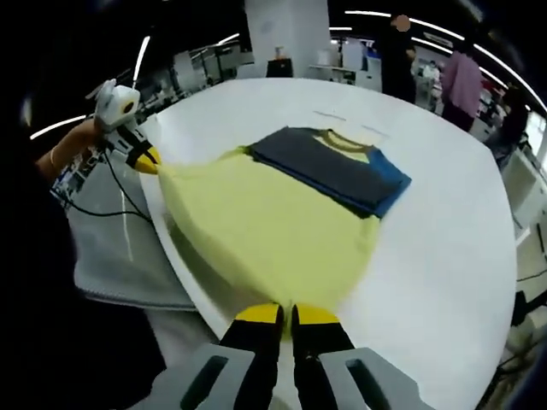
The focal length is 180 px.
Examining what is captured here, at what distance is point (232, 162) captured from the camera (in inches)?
13.85

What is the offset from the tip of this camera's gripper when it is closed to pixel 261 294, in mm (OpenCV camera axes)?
(-28, 1, 2)

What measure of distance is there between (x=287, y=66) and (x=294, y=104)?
2345 millimetres

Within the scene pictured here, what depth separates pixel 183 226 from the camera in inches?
7.83

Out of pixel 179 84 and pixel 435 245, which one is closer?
pixel 435 245

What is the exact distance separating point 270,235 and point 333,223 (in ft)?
0.285

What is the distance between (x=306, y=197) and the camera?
27.1 centimetres

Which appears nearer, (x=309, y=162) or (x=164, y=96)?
(x=309, y=162)

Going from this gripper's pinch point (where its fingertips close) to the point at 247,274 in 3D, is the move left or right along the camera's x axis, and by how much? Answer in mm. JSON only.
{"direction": "left", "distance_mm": 40}

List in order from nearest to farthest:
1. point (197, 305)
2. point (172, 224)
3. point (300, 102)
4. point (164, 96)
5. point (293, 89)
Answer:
point (197, 305) → point (172, 224) → point (300, 102) → point (293, 89) → point (164, 96)

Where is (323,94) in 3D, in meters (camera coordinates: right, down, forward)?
(0.186, -0.586, 0.681)

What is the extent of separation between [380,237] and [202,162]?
415 millimetres

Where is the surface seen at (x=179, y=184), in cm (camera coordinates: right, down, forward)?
(-15.0, -5.3, 22.9)

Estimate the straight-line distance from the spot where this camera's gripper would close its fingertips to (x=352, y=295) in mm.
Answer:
98

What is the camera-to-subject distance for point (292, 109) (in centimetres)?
55.7

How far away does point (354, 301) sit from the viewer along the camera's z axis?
0.603ft

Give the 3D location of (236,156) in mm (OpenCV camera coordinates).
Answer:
(-102, -138, 369)

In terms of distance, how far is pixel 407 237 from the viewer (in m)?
0.223

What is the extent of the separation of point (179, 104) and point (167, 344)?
169.4 cm

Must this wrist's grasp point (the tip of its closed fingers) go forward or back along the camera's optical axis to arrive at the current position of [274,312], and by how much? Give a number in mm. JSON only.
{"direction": "back", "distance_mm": 33}

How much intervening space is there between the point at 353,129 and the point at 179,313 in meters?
0.558

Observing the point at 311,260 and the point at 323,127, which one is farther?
the point at 323,127

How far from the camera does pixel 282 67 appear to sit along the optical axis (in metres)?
1.990

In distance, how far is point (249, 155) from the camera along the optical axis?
373 millimetres

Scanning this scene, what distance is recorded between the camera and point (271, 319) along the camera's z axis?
88 millimetres

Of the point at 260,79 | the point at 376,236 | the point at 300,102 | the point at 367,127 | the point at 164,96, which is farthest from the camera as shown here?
the point at 164,96

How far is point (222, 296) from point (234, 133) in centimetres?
45.0
